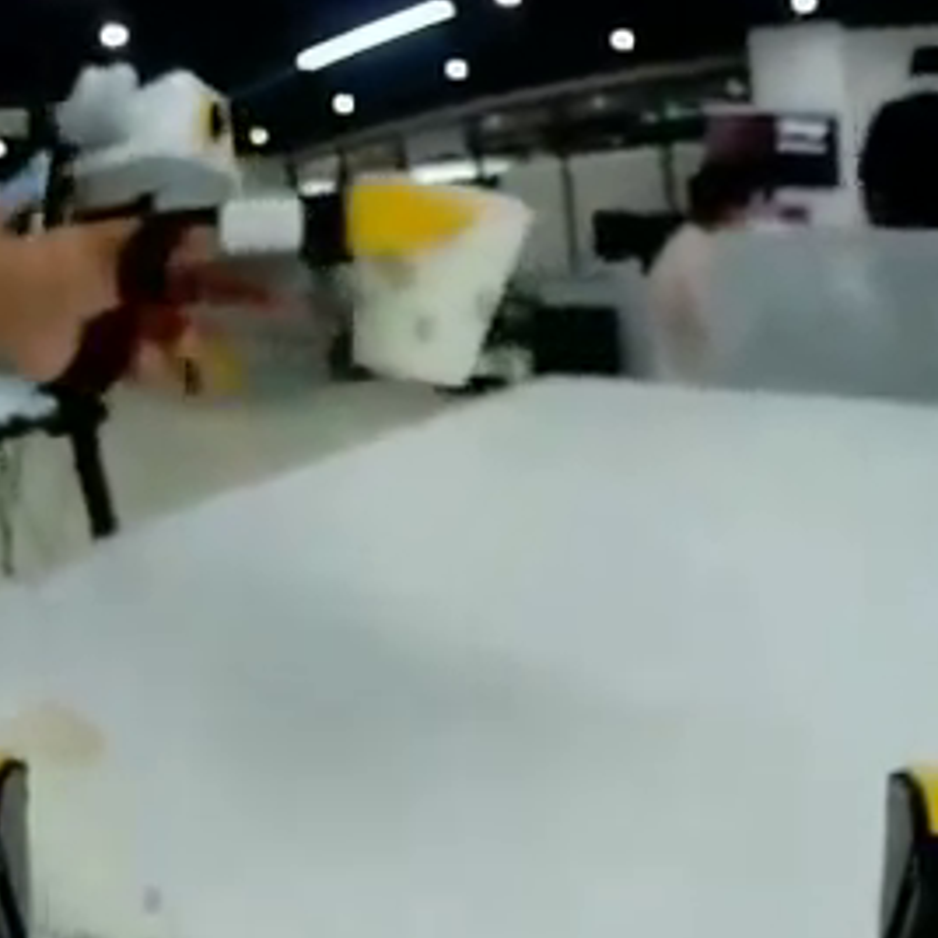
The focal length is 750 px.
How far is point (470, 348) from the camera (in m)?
0.315
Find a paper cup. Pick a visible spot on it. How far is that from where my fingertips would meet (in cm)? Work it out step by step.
Where the fingertips would meet: pixel (508, 752), depth ≈ 12.8 cm
Paper cup: pixel (428, 306), depth ≈ 30.1 cm
Forward = object depth - fingertip depth = 30.1 - 12.8 = 17.3 cm
Right of the fingertips ≈ -1.9 cm
Down from the fingertips ≈ -11.4 cm
Straight-line distance = √(forward² + right² + down²) = √(17.3² + (-1.9)² + (-11.4)²) = 20.8 cm
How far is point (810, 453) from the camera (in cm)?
76.9
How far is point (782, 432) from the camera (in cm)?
85.9
